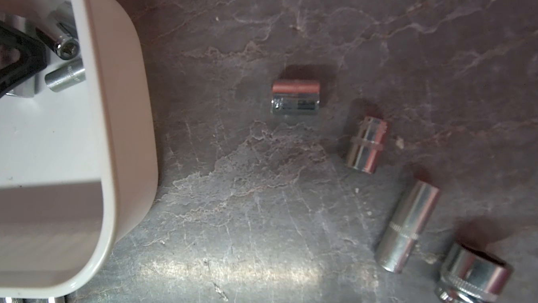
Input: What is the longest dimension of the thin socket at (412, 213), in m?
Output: 0.047
